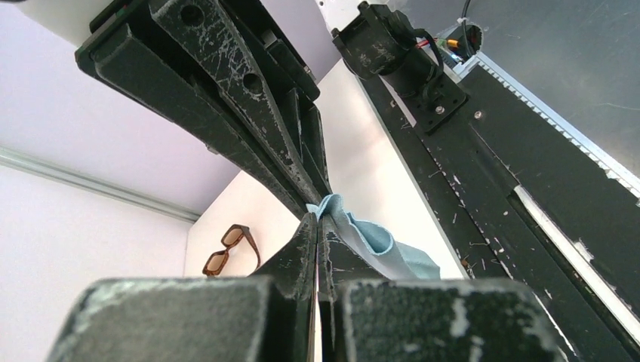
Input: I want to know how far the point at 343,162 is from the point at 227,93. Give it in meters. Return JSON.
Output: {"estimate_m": 0.435}
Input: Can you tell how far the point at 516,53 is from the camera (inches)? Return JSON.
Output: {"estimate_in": 15.2}
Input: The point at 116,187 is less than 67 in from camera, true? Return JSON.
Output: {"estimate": true}
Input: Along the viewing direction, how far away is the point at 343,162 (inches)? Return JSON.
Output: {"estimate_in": 22.1}
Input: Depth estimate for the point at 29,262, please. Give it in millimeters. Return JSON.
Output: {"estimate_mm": 679}
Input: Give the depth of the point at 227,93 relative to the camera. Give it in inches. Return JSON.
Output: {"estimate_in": 5.2}
